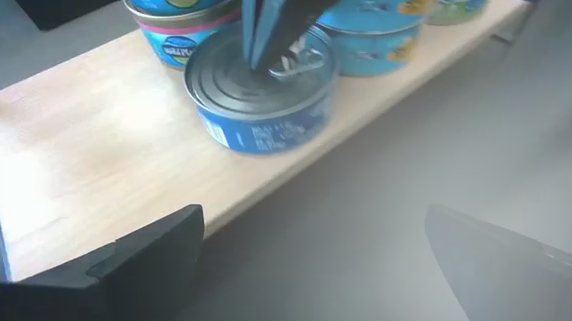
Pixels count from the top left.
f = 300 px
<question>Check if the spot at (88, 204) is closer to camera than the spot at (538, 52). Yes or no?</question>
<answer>Yes</answer>
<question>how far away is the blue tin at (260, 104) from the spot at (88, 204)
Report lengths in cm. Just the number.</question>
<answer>11.0</answer>
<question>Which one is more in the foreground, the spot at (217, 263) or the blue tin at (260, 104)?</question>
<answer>blue tin at (260, 104)</answer>
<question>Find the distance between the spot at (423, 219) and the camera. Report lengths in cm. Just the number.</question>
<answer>18.7</answer>
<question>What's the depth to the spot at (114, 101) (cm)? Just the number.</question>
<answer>21.2</answer>
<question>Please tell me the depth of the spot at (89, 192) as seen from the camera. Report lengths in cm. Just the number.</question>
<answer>17.1</answer>
